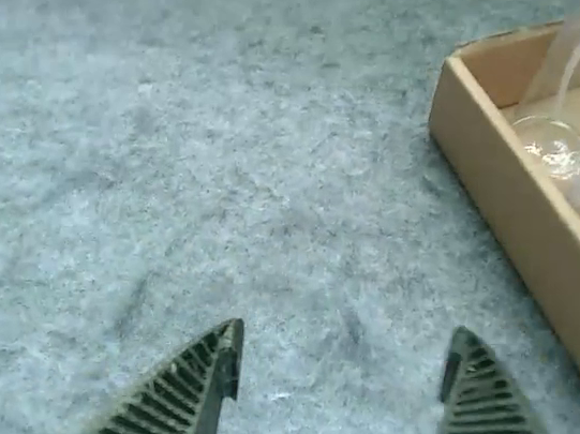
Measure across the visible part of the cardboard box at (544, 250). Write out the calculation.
Actual size ≈ 12.8 cm
Endpoints: (484, 40), (578, 365)
Size in pixels = √((578 - 484)² + (365 - 40)²) = 338 px
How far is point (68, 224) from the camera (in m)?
0.20
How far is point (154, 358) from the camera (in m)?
0.18
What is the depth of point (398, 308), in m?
0.18
